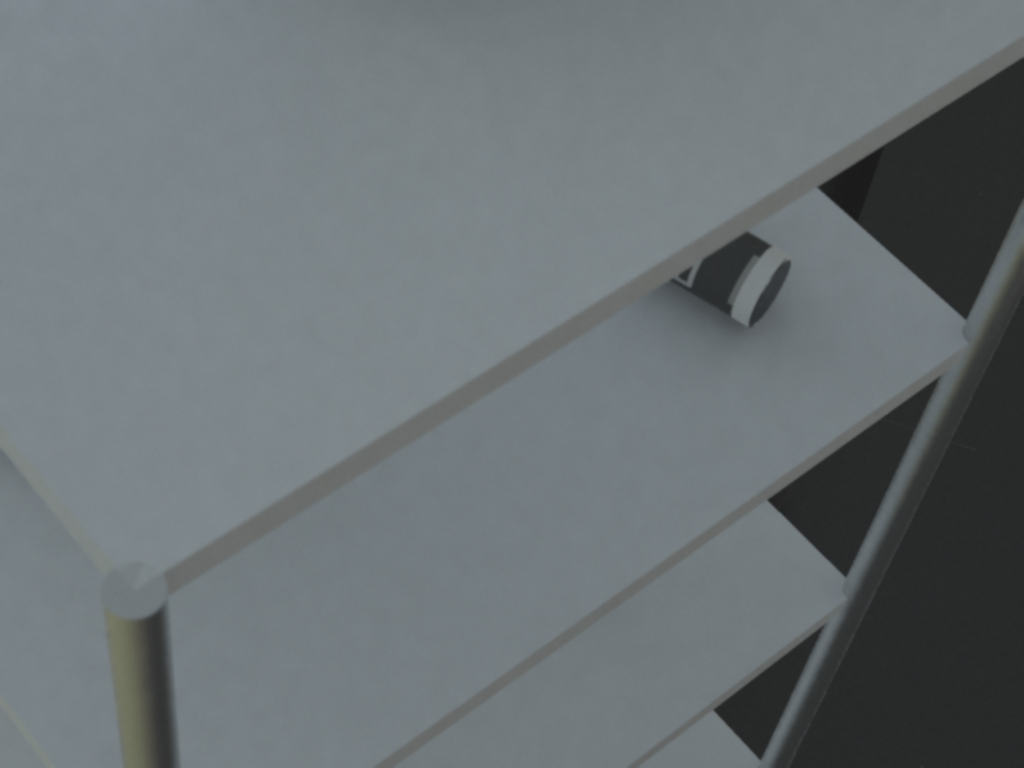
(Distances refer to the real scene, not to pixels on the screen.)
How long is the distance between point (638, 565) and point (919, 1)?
0.610 ft

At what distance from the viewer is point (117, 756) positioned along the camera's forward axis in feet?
1.792

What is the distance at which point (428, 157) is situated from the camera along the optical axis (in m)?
0.457

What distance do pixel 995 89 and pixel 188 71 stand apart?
42.68 inches

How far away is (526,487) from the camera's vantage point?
0.609 metres

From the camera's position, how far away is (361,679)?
1.859 feet

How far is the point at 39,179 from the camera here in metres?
0.442

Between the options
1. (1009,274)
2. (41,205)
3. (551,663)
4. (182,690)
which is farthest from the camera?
(551,663)

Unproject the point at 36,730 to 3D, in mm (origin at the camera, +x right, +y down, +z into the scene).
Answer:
(-128, 93, 548)

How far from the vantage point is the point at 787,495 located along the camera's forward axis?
122.1 cm

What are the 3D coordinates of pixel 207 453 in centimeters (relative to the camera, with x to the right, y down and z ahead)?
(-6.1, 1.4, 40.6)

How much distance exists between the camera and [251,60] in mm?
469

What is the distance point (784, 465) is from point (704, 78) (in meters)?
0.177

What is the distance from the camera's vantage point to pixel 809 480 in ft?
4.080

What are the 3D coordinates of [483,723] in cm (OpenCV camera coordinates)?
(-1.0, 12.4, 74.7)

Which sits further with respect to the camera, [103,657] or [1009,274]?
[1009,274]

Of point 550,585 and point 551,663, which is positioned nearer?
point 550,585

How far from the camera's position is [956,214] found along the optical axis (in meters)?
1.382

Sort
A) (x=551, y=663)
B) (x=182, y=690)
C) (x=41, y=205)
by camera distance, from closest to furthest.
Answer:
(x=41, y=205)
(x=182, y=690)
(x=551, y=663)

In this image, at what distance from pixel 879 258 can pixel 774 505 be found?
54.8 cm

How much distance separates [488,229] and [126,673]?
0.406 feet

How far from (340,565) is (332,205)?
0.168 meters

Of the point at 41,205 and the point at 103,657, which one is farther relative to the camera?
the point at 103,657
